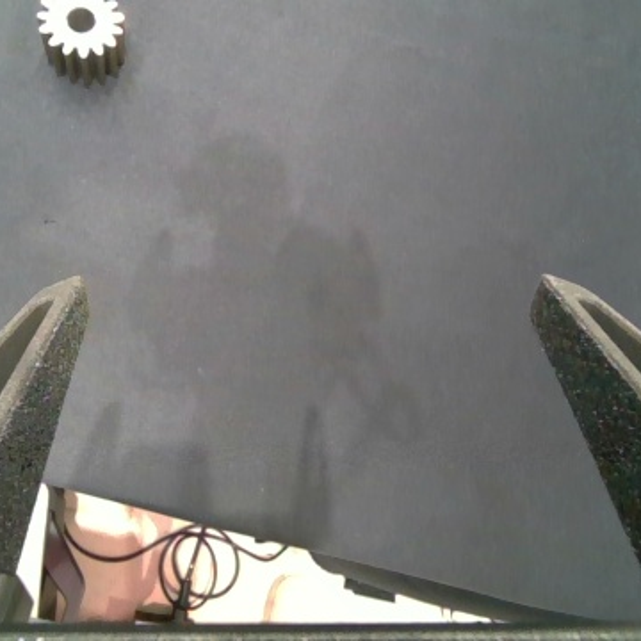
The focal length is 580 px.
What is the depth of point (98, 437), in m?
0.287
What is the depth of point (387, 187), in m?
0.339
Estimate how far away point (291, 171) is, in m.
0.329
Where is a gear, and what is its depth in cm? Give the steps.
Location: (84, 52)
Opposite edges: (43, 42), (123, 42)
Apparent size = 123 - 43 = 80 px
Real size: about 4.0 cm
Depth = focal length * real size / apparent size = 580 * 4.0 / 80 = 29.0 cm
